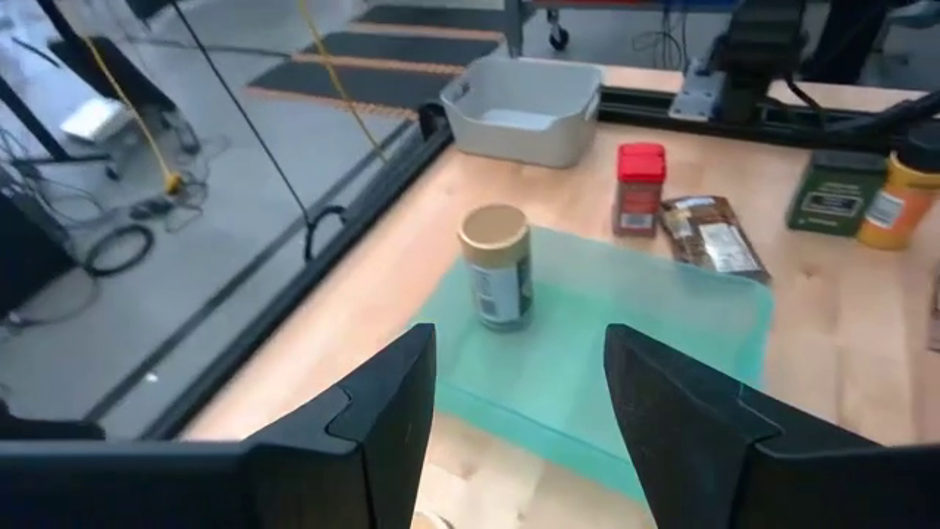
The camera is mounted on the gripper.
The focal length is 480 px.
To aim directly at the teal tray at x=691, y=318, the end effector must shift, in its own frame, down.
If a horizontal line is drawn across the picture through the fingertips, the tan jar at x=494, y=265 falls above it.
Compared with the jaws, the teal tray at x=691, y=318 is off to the right.
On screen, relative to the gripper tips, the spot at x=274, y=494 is lower.
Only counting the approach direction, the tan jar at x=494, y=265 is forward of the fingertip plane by 26.7 centimetres.
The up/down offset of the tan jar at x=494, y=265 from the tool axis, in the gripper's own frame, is 7.3 centimetres down.
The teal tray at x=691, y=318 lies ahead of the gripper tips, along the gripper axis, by 28.7 centimetres.
